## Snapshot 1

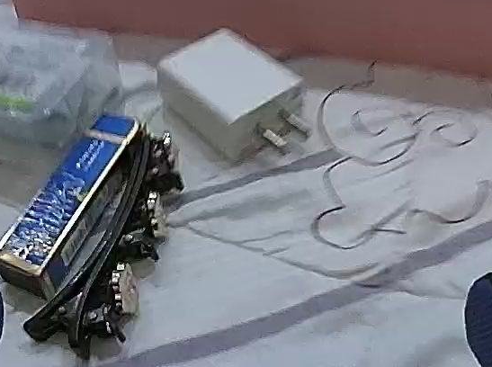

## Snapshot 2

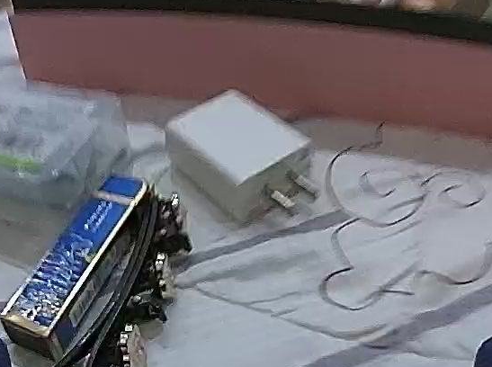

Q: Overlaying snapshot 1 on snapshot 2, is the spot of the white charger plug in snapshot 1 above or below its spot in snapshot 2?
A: Above
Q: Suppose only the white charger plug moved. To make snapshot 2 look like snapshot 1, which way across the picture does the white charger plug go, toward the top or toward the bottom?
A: Toward the top
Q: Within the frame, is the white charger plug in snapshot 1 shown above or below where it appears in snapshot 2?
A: Above
